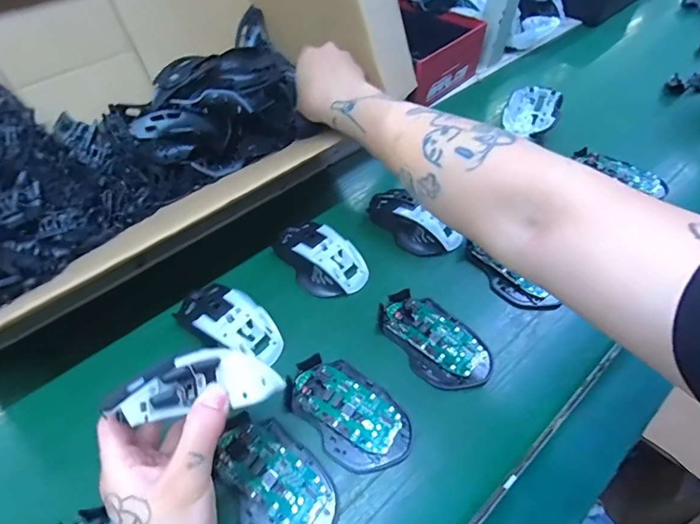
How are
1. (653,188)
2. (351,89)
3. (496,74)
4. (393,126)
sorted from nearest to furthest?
1. (393,126)
2. (351,89)
3. (653,188)
4. (496,74)

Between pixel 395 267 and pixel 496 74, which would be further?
pixel 496 74

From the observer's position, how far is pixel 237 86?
54.0 cm

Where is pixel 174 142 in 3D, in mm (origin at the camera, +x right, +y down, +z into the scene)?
(-213, -145, 513)

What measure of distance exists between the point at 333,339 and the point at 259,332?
0.341ft

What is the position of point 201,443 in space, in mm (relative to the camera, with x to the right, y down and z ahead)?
(-85, 104, 243)

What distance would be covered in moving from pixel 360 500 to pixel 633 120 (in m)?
0.80

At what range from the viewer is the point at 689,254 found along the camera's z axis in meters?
0.23

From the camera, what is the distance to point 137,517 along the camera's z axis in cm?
23.4

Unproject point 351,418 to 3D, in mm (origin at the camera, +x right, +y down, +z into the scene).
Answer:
(0, 136, 378)

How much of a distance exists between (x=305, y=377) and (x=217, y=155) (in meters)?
0.30

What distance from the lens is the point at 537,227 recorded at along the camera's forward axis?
29.9 cm

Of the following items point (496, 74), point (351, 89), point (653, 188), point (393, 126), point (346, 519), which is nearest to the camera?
point (346, 519)

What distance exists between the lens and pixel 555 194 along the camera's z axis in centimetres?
29.2

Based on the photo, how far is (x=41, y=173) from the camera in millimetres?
427

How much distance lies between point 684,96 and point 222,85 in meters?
0.75

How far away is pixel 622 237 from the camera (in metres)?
0.26

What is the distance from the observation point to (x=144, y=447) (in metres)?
0.28

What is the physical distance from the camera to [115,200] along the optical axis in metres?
0.46

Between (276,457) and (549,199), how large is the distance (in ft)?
0.94

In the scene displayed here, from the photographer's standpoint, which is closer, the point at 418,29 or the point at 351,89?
the point at 351,89

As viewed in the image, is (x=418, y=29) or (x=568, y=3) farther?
(x=568, y=3)

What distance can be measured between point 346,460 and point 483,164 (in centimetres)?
26.0
